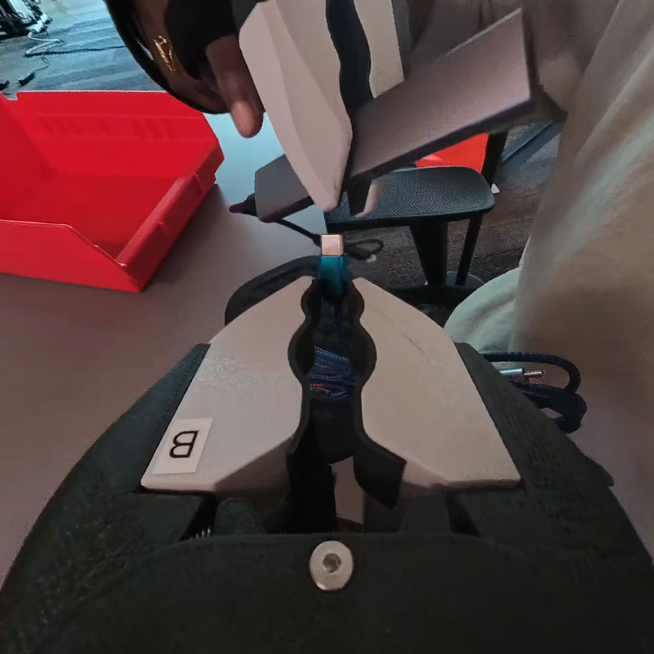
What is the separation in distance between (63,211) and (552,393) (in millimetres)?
564

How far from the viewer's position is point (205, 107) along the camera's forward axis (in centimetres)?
18.2

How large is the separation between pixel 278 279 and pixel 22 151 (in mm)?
430

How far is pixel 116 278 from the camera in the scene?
1.175 ft

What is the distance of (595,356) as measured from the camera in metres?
0.201

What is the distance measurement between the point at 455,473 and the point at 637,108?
22.8 centimetres

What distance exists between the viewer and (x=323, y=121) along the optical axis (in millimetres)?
106

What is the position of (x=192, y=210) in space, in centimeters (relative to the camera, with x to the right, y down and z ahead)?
(-14.9, -13.4, 41.7)

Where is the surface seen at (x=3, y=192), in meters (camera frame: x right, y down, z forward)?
(-0.412, -0.175, 0.480)

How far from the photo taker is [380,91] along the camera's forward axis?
124 mm

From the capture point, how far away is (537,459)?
70 millimetres

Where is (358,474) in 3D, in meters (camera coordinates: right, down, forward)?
(0.008, 0.033, 0.088)

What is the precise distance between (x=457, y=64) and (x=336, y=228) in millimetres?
389

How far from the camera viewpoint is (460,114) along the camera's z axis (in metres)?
0.088

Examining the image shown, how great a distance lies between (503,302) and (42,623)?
35.4 centimetres

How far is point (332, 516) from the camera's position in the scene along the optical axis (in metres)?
0.062

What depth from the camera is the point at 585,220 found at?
205mm
